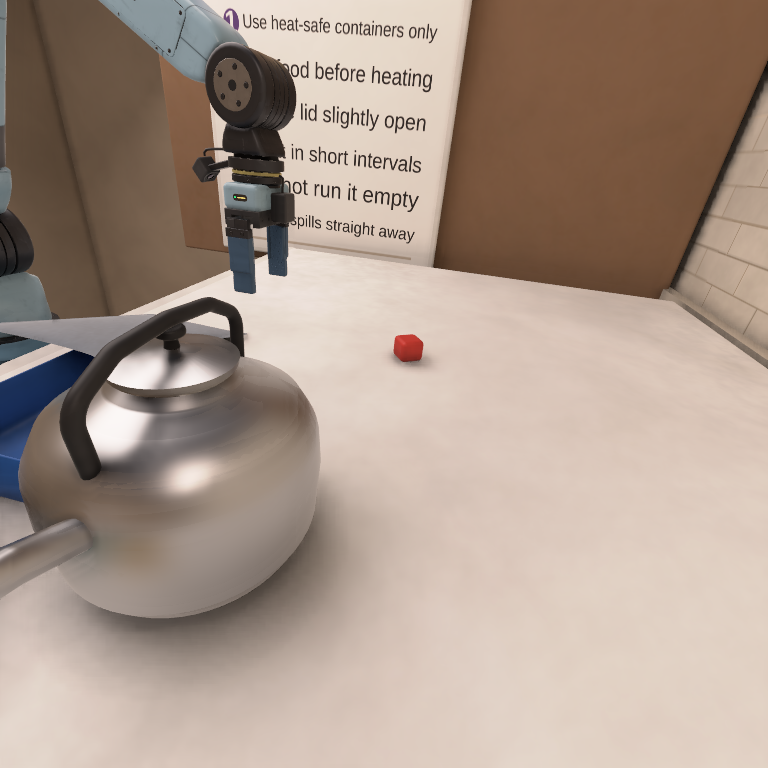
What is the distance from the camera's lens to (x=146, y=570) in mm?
255

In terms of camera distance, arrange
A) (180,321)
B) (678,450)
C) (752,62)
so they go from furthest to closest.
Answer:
(752,62) > (678,450) > (180,321)

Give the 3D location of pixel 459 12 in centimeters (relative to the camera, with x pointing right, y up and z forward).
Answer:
(21.8, 107.5, 118.8)

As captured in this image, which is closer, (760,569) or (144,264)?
(760,569)

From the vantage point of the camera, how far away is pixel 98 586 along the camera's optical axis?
266mm

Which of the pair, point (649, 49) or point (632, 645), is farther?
point (649, 49)

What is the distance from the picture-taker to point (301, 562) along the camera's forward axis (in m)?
0.37

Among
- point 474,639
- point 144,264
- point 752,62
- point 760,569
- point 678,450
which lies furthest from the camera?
point 144,264

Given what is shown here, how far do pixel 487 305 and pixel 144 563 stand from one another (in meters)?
1.00

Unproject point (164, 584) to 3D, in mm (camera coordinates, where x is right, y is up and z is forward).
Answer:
(-141, -129, 265)

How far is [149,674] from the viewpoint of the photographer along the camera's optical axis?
0.28 metres

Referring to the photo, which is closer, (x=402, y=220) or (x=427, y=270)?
(x=427, y=270)

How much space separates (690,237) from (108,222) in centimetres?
281.7

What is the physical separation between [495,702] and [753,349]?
110.8 cm

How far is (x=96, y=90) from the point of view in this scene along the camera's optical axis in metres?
2.03

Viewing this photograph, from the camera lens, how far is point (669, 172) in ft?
4.29

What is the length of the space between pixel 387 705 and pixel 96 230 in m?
2.92

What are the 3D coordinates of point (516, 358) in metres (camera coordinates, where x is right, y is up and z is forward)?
(0.261, 0.050, 0.809)

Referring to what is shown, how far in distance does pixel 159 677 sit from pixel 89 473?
0.16 m

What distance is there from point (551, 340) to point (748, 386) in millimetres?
367

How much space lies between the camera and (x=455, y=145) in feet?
4.58

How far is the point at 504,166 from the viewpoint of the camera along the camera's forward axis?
139.3 cm

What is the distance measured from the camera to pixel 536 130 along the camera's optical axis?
132.8 cm
